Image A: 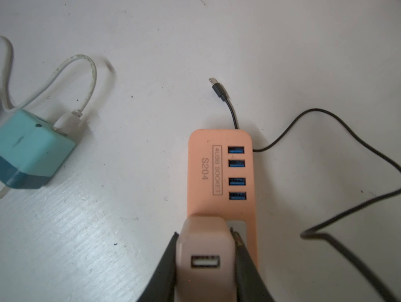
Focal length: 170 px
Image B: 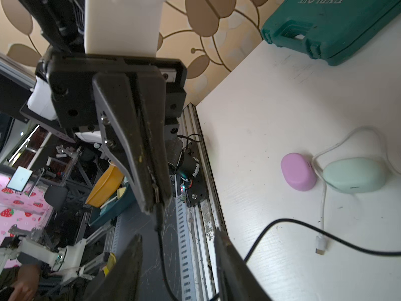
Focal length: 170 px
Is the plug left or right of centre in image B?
right

